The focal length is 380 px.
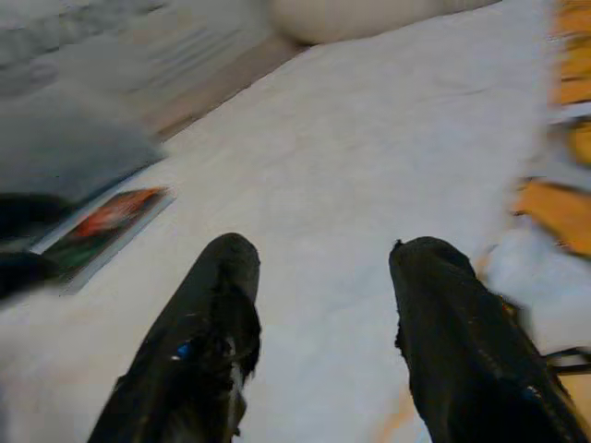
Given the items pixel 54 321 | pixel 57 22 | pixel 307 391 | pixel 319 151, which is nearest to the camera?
pixel 307 391

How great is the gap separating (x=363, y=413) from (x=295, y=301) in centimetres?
11.3

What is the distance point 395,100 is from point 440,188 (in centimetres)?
26.9

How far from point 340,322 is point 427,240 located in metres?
0.22

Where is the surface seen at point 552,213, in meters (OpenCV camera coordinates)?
(0.201, -0.006, 0.292)

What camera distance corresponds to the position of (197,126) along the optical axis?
2.754 ft

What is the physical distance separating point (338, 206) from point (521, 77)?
33.9 cm

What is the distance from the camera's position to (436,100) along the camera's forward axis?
54.8cm

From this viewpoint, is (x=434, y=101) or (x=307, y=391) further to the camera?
(x=434, y=101)

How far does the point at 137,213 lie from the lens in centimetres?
55.4

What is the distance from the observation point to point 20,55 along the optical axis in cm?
81.2

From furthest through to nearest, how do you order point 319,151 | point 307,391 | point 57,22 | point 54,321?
point 57,22, point 319,151, point 54,321, point 307,391

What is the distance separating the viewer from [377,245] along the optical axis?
346 millimetres

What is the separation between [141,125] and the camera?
868 mm

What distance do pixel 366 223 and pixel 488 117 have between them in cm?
22.9

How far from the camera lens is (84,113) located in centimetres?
77.9

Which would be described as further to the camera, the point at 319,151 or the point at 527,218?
the point at 319,151

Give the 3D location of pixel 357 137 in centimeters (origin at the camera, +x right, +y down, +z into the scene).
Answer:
(8.9, -11.8, 53.6)

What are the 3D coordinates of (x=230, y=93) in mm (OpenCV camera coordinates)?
(-169, -329, 970)

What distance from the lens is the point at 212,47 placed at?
1050 millimetres

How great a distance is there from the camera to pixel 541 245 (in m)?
0.28

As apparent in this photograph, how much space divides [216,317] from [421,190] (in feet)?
1.18

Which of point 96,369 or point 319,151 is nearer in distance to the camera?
point 96,369
